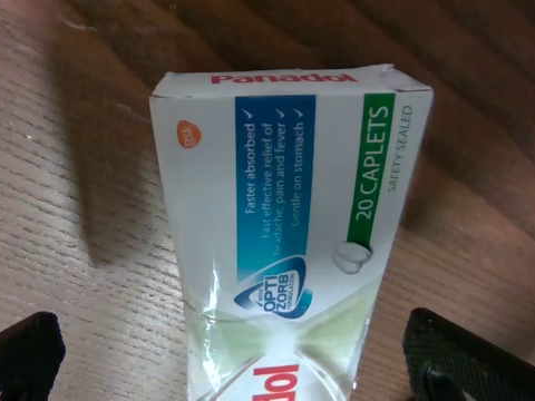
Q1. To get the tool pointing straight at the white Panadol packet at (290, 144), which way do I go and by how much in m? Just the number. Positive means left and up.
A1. [-0.013, 0.053]

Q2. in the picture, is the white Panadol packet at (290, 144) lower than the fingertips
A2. no

